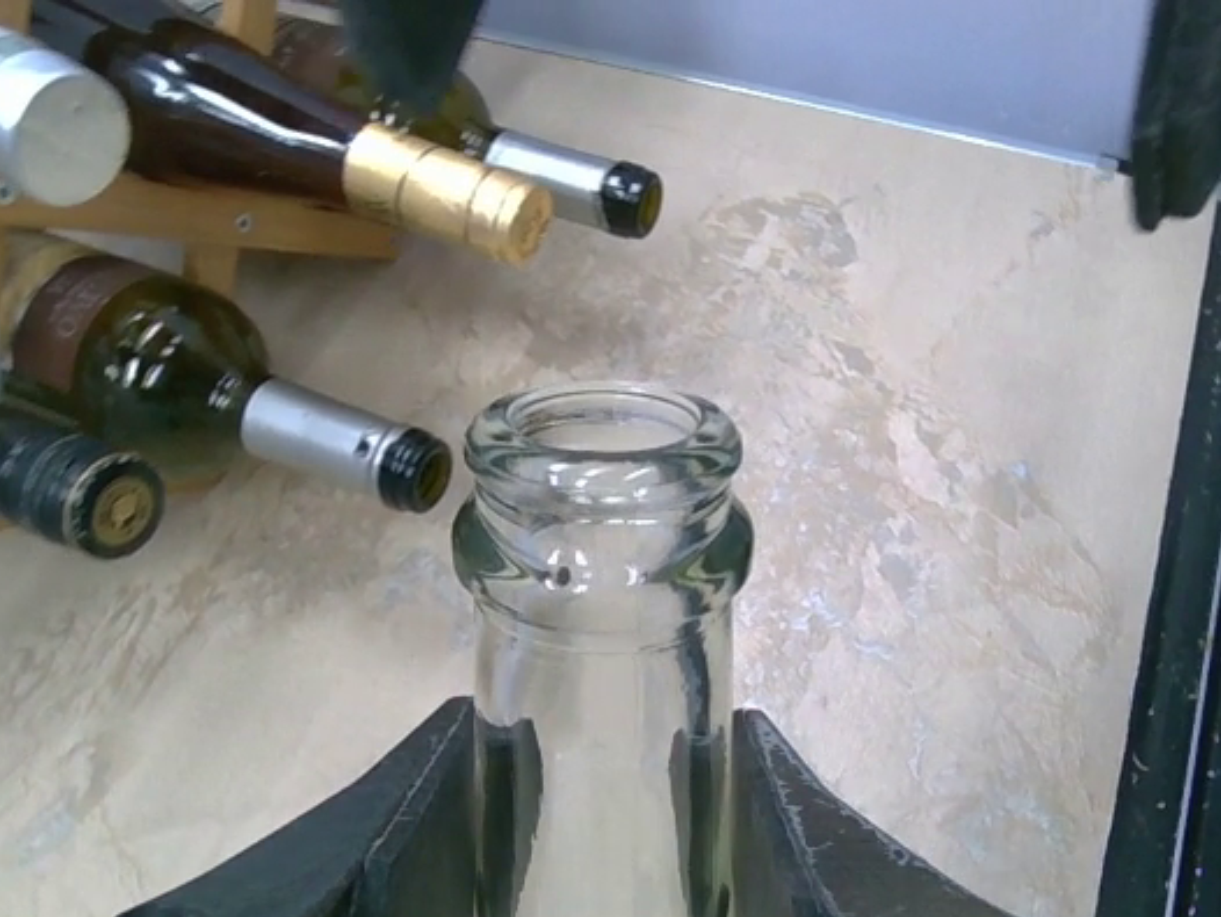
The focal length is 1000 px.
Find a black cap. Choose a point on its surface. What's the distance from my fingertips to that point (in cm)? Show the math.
Where the fingertips would meet: at (613, 727), depth ≈ 14.8 cm
Black cap: at (31, 470), depth ≈ 24.5 cm
Ahead = object depth − fingertip depth = 24.5 − 14.8 = 9.7 cm
Right of the fingertips ≈ -14.9 cm
Down from the fingertips ≈ -4.7 cm
Distance = √(ahead² + right² + down²) = √(9.7² + (-14.9)² + (-4.7)²) = 18.4 cm
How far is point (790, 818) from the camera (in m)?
0.098
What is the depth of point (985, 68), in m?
0.535
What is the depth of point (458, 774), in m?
0.117
